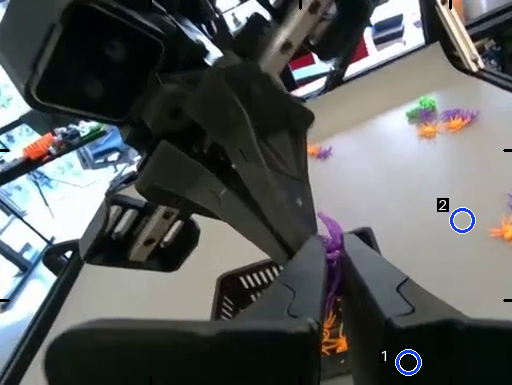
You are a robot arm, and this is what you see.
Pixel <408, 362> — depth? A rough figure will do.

About 4 centimetres

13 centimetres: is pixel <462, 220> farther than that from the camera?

Yes

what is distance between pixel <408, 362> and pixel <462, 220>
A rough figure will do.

About 34 centimetres

